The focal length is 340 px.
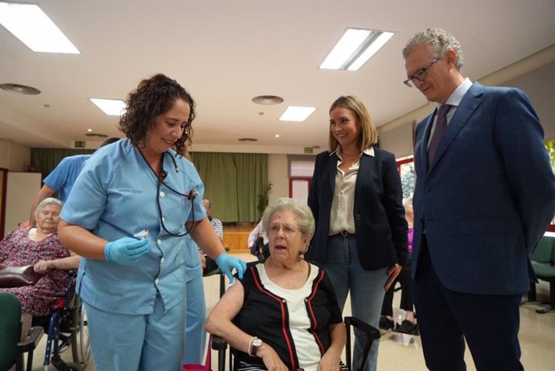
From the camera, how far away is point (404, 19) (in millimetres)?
2920

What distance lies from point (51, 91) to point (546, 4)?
18.4 feet

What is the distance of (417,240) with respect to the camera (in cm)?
132

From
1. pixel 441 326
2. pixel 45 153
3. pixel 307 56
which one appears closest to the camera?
pixel 441 326

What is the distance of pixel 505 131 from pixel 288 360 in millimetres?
1097

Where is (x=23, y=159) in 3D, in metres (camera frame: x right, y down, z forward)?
(-5.98, -0.61, 8.13)

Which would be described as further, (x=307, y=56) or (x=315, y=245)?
(x=307, y=56)

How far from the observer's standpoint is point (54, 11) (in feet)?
9.16

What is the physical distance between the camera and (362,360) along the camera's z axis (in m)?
1.34

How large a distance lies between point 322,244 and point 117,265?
895 millimetres

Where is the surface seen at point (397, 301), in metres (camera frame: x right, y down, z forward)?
(1.46, 1.41, 4.19)

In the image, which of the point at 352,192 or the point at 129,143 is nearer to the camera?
the point at 129,143

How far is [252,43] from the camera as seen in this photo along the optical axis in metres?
3.38

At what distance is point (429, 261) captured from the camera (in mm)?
1287

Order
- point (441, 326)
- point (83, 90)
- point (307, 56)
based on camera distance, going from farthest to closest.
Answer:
point (83, 90), point (307, 56), point (441, 326)

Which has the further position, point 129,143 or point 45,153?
point 45,153

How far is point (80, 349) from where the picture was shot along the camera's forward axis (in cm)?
243

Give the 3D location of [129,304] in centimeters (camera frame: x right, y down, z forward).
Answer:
(-48, 39, 112)

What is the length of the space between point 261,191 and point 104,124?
4098 millimetres

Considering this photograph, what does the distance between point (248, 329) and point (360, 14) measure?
2589 mm

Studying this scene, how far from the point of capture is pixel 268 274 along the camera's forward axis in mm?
1510

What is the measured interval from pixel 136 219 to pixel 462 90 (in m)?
1.23

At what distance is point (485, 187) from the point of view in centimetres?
110
